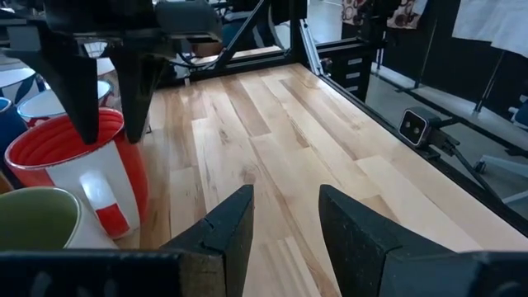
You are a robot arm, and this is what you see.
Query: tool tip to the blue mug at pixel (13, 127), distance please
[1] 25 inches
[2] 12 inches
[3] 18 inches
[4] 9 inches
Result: 2
